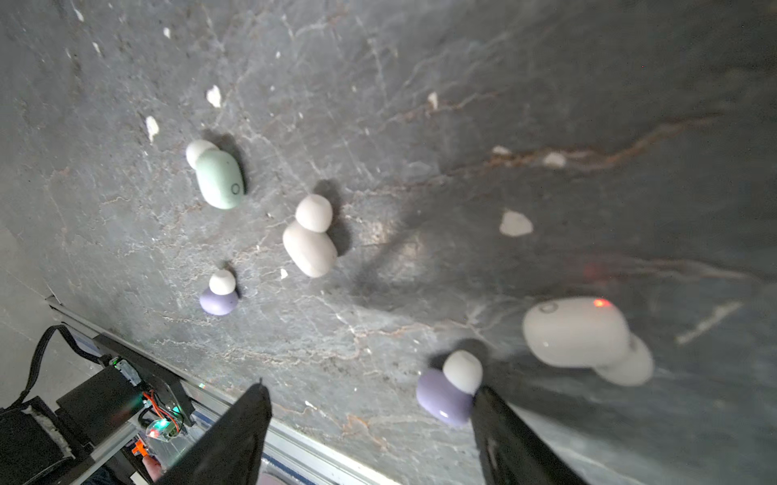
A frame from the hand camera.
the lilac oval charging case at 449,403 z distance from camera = 9.6 centimeters
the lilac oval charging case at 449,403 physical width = 1.3 centimeters
